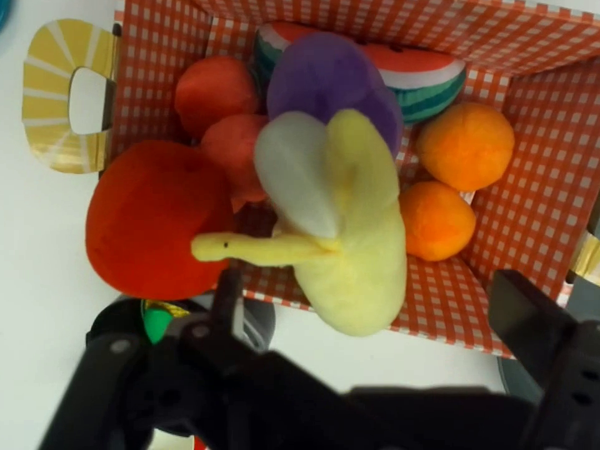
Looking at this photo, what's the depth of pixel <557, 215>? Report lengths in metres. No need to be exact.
0.26
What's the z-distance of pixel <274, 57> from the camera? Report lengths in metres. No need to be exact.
0.28
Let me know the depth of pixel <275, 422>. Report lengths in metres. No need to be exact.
0.08
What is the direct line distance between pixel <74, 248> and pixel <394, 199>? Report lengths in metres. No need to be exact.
0.28
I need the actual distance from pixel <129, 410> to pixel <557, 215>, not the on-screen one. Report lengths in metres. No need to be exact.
0.25
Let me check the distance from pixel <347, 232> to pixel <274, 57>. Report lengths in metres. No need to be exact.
0.14
